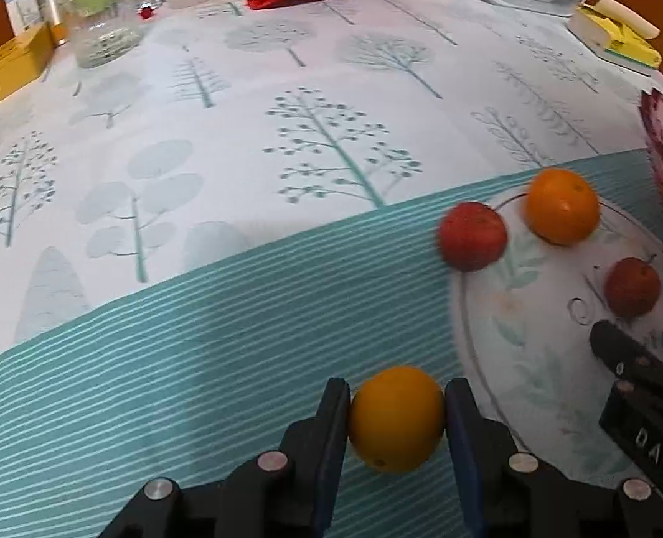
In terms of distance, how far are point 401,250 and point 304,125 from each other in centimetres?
11.1

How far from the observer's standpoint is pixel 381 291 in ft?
0.570

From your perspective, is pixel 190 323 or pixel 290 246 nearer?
pixel 190 323

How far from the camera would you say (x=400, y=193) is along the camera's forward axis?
0.678 feet

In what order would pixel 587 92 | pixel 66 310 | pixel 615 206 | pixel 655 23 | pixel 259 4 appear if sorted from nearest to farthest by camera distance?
1. pixel 66 310
2. pixel 615 206
3. pixel 587 92
4. pixel 259 4
5. pixel 655 23

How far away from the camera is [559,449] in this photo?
5.25 inches

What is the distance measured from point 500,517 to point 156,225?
197 mm

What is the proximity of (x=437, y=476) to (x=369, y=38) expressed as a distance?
356 mm

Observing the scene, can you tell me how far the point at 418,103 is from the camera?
25.9cm

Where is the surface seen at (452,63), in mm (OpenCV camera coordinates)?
(103, -191, 302)

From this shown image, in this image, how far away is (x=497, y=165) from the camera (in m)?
0.227

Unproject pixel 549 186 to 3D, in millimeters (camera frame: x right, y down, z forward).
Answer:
(114, -46, 178)

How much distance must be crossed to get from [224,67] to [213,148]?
110 millimetres

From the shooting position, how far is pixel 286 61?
0.284 m

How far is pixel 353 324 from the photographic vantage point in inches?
6.49

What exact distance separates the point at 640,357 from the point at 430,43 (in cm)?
33.6

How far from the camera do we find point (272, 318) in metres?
0.165

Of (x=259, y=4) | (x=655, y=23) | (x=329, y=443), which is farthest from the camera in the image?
(x=655, y=23)

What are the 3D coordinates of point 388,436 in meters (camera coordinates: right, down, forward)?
(0.015, 0.047, 0.098)

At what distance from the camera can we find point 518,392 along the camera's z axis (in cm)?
14.9

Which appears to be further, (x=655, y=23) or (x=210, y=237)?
(x=655, y=23)

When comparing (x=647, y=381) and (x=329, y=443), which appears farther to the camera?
(x=647, y=381)

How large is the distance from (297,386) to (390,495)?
57mm
